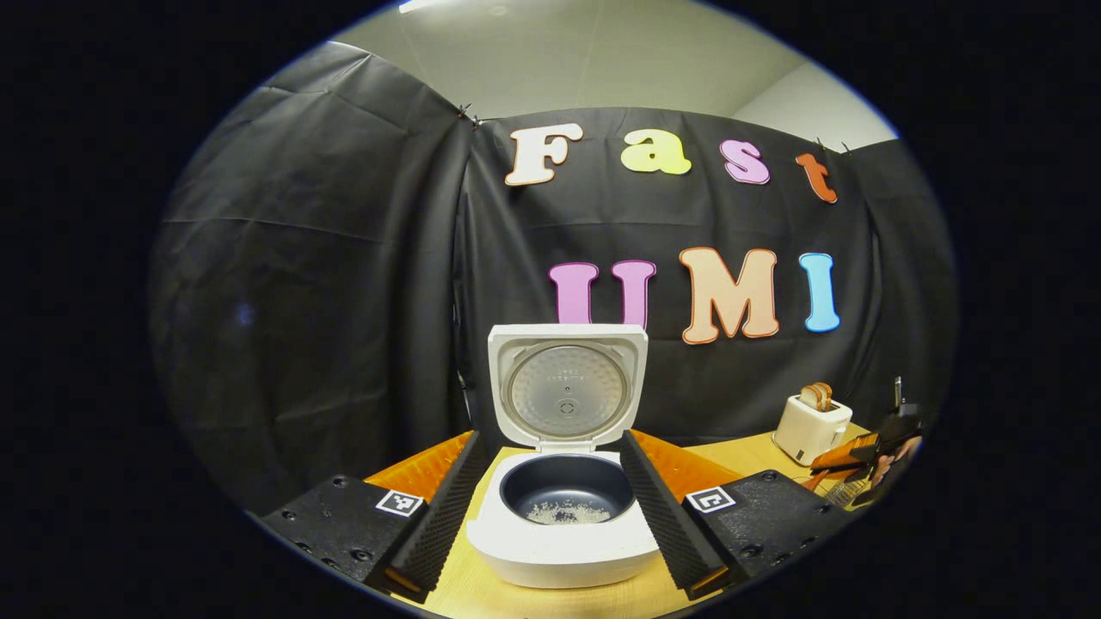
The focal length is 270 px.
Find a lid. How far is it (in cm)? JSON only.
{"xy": [568, 368], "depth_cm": 39.1}
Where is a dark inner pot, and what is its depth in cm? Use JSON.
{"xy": [568, 488], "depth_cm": 39.4}
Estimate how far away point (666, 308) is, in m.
0.701
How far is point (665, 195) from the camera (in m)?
0.685
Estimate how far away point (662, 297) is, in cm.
70.2
